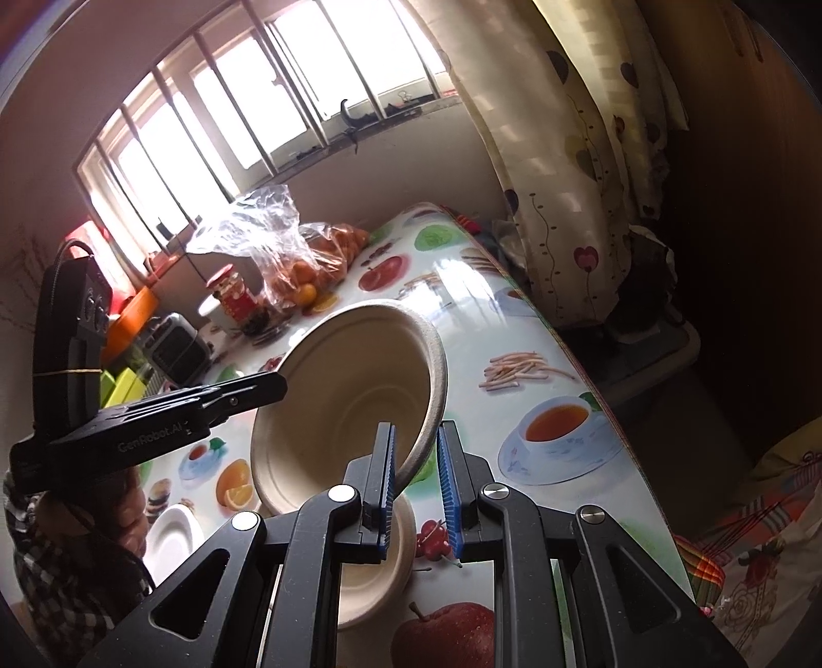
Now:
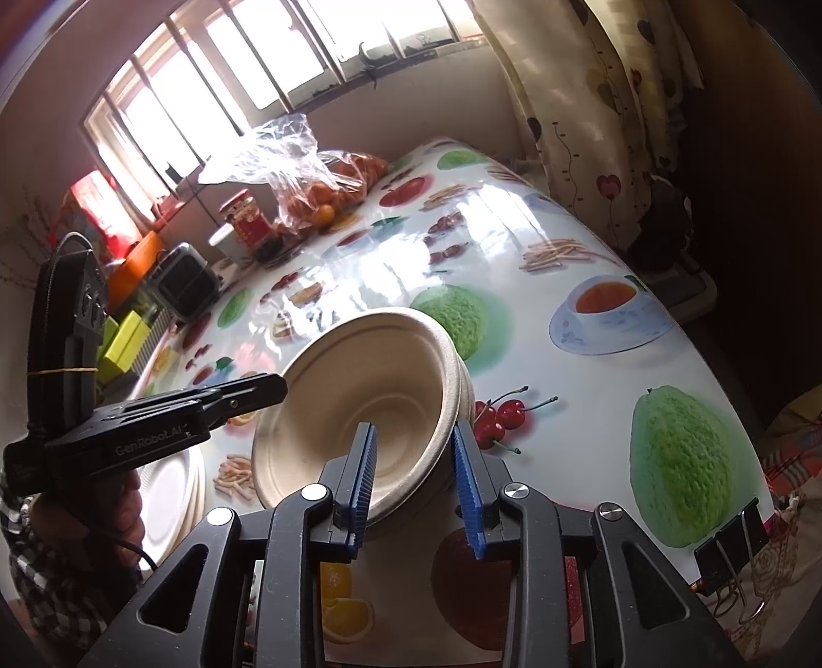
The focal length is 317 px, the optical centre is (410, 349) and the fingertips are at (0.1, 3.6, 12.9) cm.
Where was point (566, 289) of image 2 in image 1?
[519, 413]
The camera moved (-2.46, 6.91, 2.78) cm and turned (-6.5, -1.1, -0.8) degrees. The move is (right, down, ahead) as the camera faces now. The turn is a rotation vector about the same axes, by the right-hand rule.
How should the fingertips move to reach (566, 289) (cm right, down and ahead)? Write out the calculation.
Same point in image 1: (519, 413)
Lens distortion: too large to triangulate
Depth: about 21.0 cm
Right of the camera: about 11.5 cm
Down from the camera: about -4.5 cm
From the fingertips = (right, down, depth) - fingertips = (11.5, -4.5, 21.0) - (0.1, 3.6, 12.9) = (11.4, -8.1, 8.1) cm
Between the fingers? no
